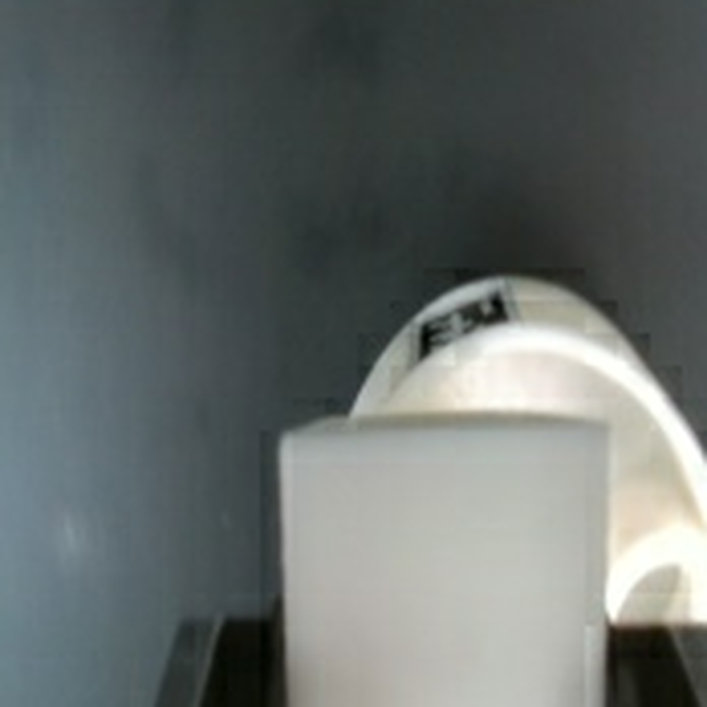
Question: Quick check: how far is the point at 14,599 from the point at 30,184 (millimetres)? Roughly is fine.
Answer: 67 mm.

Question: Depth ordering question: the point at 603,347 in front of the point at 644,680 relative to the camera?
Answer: No.

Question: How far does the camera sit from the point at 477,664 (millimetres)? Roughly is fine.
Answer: 81 mm.

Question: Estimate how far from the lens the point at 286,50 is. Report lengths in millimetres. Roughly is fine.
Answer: 156 mm.

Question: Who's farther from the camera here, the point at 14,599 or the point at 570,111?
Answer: The point at 14,599.

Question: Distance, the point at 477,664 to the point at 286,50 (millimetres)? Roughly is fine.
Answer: 104 mm.

